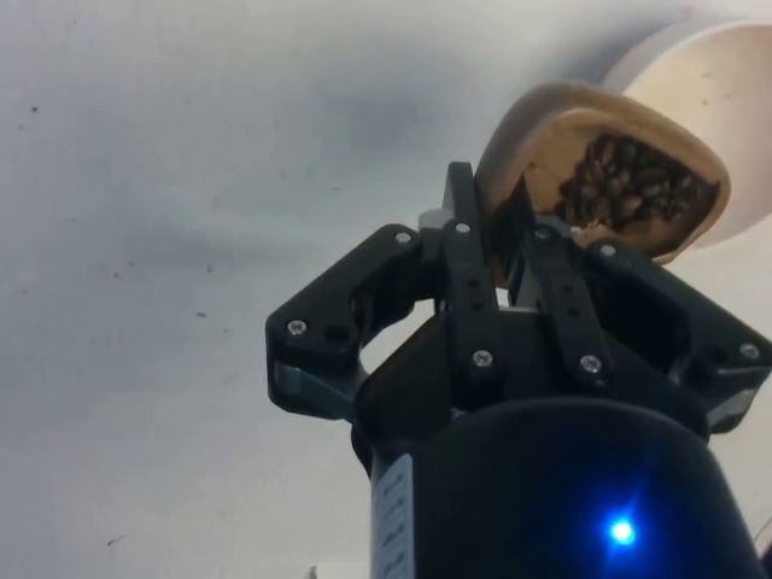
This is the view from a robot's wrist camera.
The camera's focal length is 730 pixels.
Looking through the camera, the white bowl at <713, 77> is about fifteen inches away.
